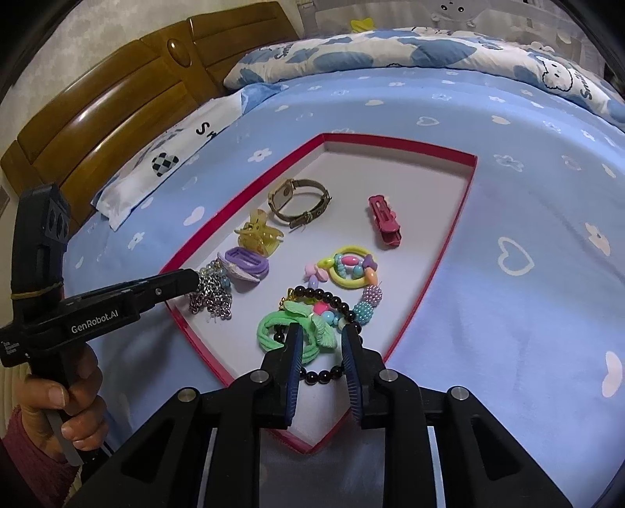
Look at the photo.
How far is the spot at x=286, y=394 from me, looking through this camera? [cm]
7.3 centimeters
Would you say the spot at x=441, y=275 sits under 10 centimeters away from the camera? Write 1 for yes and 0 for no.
0
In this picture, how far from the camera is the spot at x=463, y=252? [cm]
16.3 centimeters
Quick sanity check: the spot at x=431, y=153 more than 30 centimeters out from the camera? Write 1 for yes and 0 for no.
0
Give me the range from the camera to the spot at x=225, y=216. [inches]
9.6 inches
